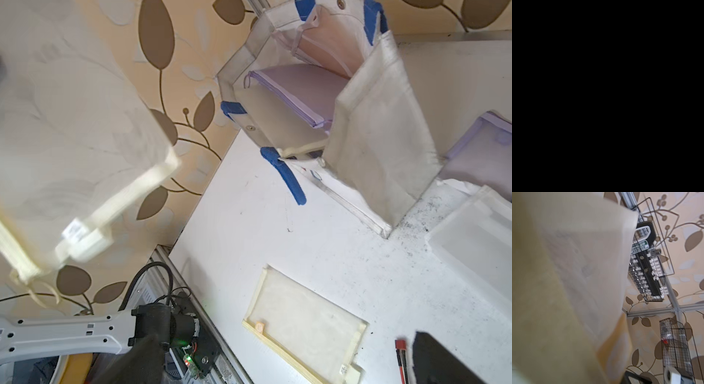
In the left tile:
- the canvas bag at (x=382, y=144) distance (gripper tips): 11.2 inches.
